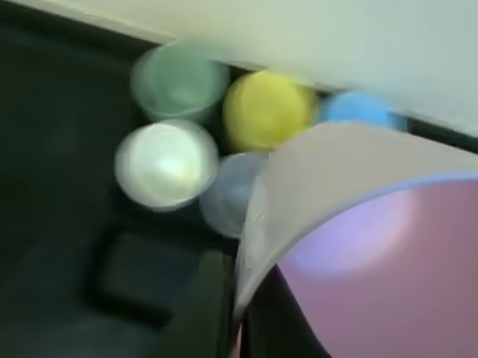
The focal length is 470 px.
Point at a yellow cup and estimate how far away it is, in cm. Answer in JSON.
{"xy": [269, 108], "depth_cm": 43.4}
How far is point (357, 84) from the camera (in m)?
0.427
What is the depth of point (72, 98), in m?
0.515
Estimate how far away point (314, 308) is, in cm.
13.0
